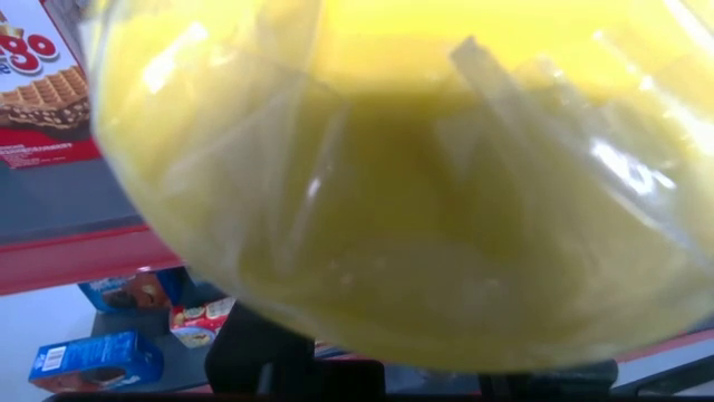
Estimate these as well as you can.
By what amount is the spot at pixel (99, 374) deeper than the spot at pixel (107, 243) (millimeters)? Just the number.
237
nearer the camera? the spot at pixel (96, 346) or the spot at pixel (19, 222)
spot at pixel (19, 222)
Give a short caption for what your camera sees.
Yellow plastic-wrapped item before store shelves
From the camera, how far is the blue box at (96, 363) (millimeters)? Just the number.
492
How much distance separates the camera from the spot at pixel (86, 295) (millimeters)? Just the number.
595
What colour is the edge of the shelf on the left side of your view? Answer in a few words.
Red
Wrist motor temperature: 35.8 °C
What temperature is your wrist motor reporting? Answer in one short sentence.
My wrist motor is reporting 35.8 °C.
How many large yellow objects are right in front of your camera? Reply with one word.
One
